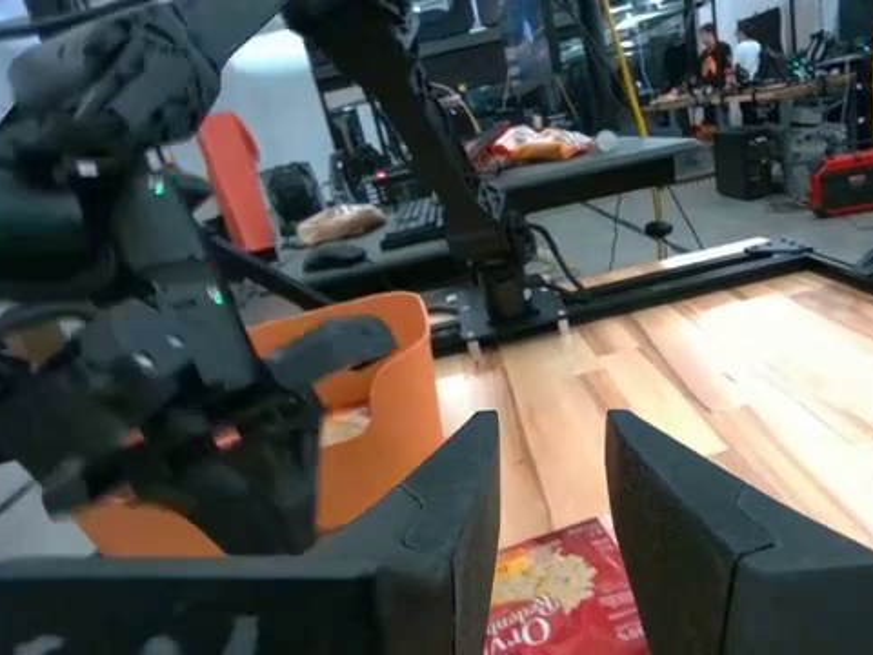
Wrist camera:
which way to nudge the arm for the basket seen at 377,406, left or right
Tell me briefly. Answer: Left, judging by the image.
Would the hand remain short of the logo bag seen at 553,594 following a 30 cm forward move along its axis? (yes/no) Answer: no
What distance is the basket seen at 377,406 from the camera at? Tell me briefly. Answer: Looks like 38.1 cm.
